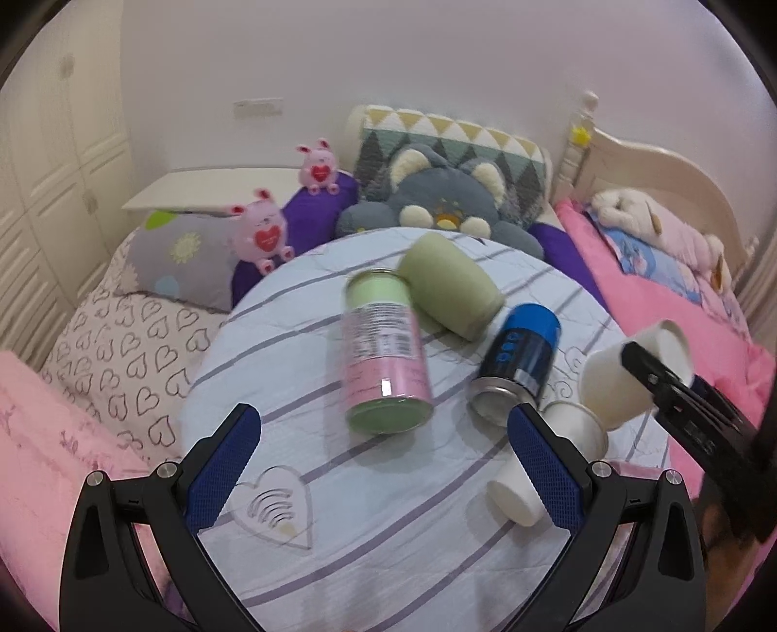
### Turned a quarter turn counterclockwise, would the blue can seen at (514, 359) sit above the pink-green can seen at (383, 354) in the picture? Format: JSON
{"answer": "yes"}

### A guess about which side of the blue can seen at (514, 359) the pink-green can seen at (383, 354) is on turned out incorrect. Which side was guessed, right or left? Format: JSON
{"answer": "right"}

